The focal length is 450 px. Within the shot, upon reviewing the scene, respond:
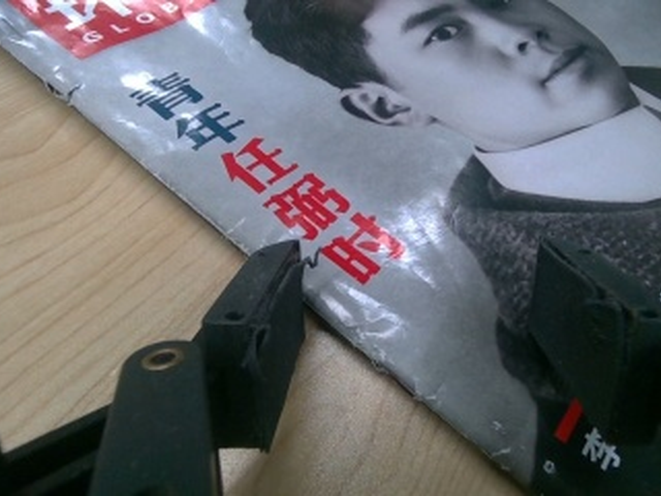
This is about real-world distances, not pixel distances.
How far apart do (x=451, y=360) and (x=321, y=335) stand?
31mm

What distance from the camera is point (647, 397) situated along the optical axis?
0.062 m

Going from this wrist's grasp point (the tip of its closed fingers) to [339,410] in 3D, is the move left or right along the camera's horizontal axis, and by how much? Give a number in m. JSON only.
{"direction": "left", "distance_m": 0.019}

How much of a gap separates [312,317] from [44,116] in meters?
0.110

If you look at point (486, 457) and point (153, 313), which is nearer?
point (486, 457)

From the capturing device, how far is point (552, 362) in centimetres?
8.0

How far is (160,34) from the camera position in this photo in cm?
15.7

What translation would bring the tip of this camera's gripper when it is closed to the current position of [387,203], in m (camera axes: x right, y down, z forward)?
(-0.005, -0.018, 0.009)

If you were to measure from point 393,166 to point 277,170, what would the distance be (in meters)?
0.032

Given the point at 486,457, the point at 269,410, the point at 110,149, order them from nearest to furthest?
1. the point at 269,410
2. the point at 486,457
3. the point at 110,149

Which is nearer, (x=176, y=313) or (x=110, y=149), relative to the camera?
(x=176, y=313)

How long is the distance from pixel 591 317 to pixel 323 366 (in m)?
0.058

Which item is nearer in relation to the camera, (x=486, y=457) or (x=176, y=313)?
(x=486, y=457)

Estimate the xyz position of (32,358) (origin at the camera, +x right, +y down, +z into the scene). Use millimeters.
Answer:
(-67, 25, 107)

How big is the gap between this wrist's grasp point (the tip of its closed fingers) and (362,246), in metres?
0.014

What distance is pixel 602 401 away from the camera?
0.066m

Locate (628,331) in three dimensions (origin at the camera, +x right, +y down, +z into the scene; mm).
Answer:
(43, 12, 61)

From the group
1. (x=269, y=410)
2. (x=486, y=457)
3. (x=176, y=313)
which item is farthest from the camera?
(x=176, y=313)

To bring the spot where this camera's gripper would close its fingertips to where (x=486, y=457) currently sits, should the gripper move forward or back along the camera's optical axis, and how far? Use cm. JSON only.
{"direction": "back", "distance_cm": 2.0}

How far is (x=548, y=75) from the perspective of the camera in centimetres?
14.4

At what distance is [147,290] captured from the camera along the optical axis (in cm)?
11.5

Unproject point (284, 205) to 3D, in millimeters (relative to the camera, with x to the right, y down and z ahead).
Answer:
(-12, -11, 120)

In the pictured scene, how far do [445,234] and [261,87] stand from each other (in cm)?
7.5

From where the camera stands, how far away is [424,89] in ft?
0.466

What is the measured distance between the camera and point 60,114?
0.148 m

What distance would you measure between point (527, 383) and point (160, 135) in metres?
0.116

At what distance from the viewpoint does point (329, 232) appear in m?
0.115
